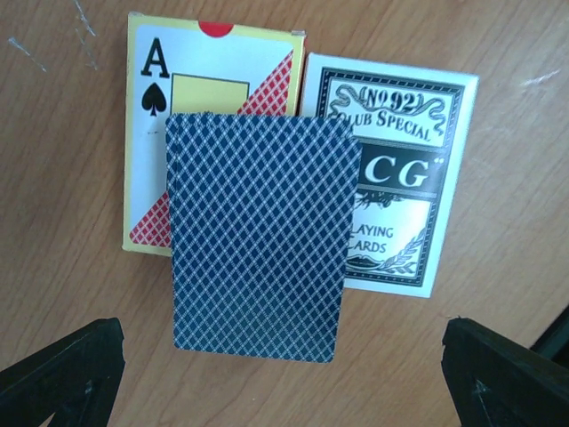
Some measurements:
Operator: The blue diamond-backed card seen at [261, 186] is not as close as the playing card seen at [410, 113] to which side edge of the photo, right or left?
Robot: Right
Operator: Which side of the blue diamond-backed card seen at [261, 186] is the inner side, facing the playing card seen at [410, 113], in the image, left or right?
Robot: Right
